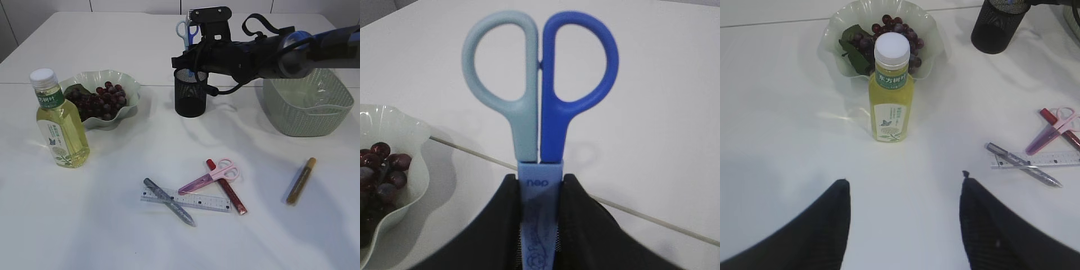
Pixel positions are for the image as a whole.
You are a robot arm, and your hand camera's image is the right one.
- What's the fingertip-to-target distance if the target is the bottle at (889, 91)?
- I estimate 9.5 inches.
